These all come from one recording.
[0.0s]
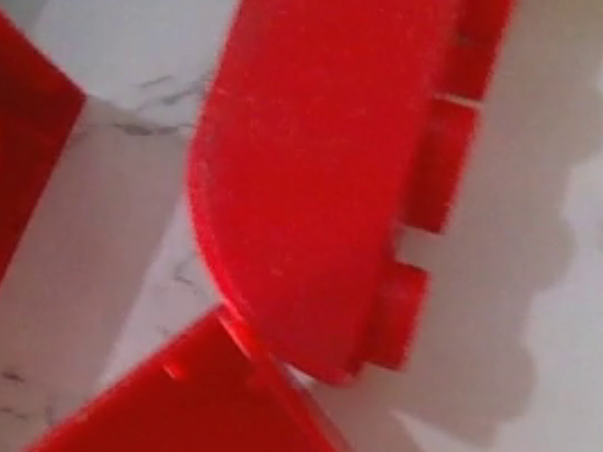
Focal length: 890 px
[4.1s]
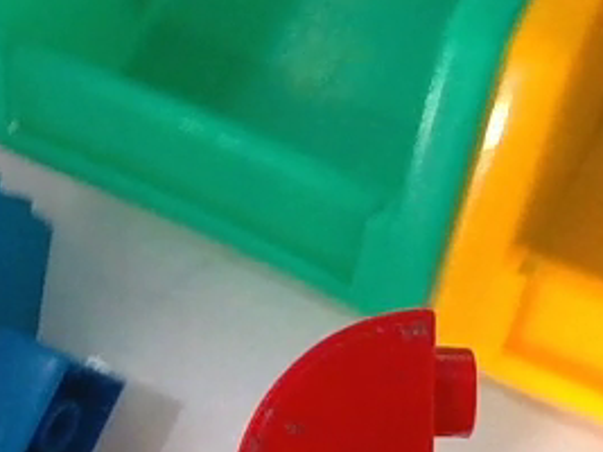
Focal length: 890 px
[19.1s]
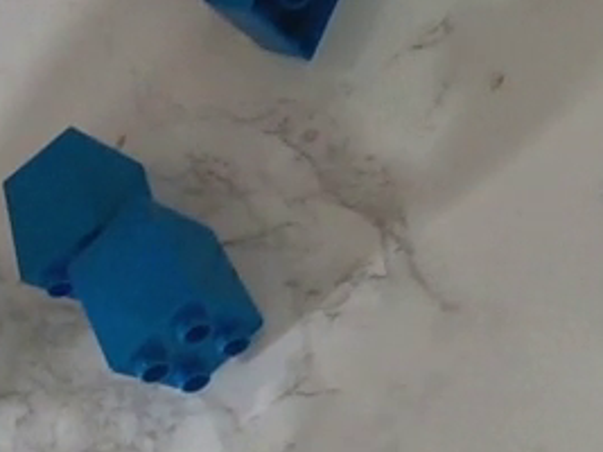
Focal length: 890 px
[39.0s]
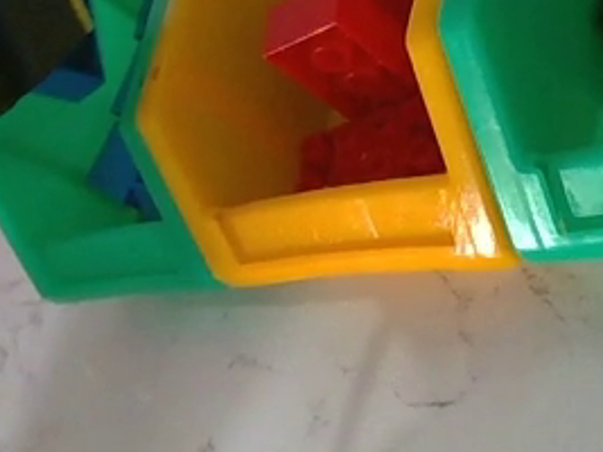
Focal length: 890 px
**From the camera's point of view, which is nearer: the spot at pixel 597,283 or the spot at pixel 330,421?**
The spot at pixel 597,283 is closer to the camera.

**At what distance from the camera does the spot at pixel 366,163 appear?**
295 millimetres.

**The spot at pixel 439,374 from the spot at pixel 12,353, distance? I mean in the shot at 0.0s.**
Roughly 52 millimetres in a straight line.

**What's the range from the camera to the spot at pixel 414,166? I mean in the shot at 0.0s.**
It's 81 millimetres away.

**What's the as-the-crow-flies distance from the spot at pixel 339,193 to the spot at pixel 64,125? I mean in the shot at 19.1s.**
They're about 127 millimetres apart.

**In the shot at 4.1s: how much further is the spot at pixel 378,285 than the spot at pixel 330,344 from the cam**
Something like 89 millimetres.

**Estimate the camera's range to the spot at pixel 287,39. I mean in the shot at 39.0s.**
284 millimetres.

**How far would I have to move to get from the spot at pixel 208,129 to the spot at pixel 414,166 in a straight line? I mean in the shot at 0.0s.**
Close to 19 millimetres.

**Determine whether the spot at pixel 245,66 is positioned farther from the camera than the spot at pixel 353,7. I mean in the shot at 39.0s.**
Yes.

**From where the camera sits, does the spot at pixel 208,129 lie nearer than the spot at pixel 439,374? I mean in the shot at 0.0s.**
Yes.

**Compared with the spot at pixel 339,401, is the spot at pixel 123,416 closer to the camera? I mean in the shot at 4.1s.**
No.

